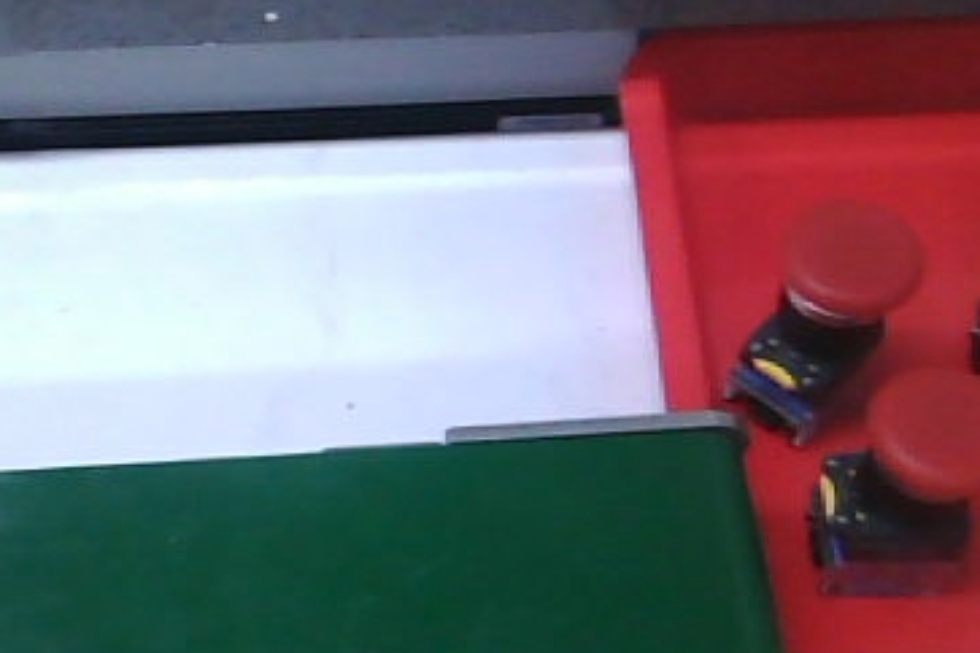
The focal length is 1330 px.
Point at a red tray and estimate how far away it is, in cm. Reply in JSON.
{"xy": [959, 122], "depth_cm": 48.3}
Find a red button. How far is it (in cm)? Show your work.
Pixel: (946, 433)
Opposite edges: (946, 371), (946, 500)
Size in pixels = 500 - 371 = 129 px
Physical size ~ 3.4 cm
Depth = focal length * physical size / size in pixels = 1330 * 3.4 / 129 = 35.1 cm
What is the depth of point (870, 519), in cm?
36.2
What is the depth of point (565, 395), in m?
0.438
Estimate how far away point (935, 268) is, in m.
0.451
